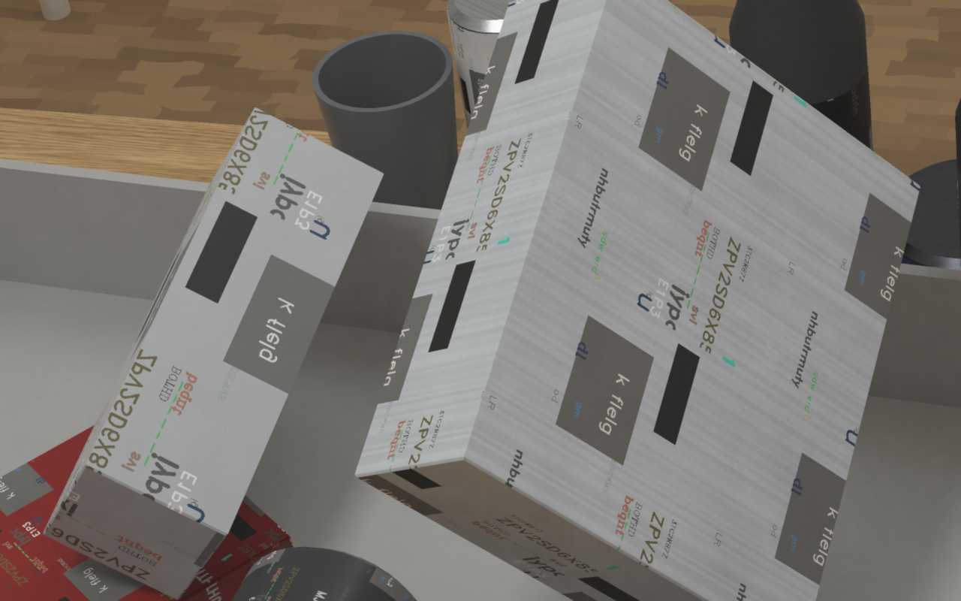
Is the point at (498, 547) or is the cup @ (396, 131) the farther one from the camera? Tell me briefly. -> The cup @ (396, 131) is further away.
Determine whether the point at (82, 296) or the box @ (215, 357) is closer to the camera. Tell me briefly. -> The nearer one is the box @ (215, 357).
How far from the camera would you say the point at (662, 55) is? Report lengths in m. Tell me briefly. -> 1.058m or so.
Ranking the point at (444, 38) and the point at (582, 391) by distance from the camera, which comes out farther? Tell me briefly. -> It's the point at (444, 38).
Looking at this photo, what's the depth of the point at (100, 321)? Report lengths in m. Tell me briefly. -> The point at (100, 321) sits about 1.396m away.
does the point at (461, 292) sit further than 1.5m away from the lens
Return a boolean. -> false
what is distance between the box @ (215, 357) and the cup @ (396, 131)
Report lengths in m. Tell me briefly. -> Roughly 0.194m.
